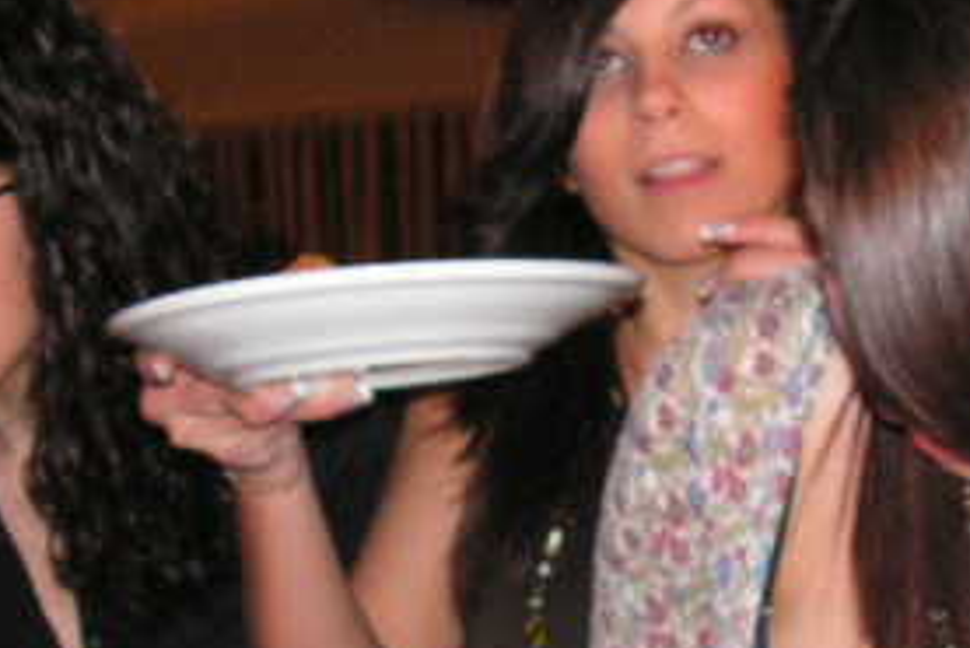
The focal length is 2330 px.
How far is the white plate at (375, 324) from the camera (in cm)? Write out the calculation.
Edge pixels: (111, 331), (630, 300)
True size ≈ 25.9 cm
Apparent size = √((630 − 111)² + (331 − 300)²) = 520 px
Distance = focal length × true size ÷ apparent size = 2330 × 25.9 ÷ 520 = 116.1 cm
